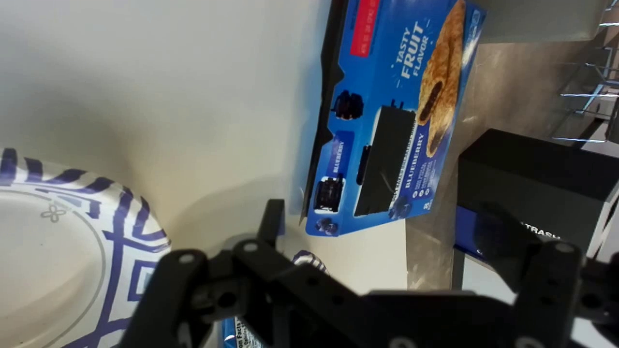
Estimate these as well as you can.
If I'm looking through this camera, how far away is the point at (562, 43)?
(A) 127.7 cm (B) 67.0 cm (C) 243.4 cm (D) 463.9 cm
(C)
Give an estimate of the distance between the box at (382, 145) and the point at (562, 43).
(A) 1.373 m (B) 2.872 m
(B)
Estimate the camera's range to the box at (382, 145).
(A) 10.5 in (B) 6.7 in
(A)
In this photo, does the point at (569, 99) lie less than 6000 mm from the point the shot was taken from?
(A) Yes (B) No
(A)
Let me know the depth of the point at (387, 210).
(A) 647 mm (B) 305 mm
(B)
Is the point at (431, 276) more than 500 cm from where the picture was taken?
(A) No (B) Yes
(A)
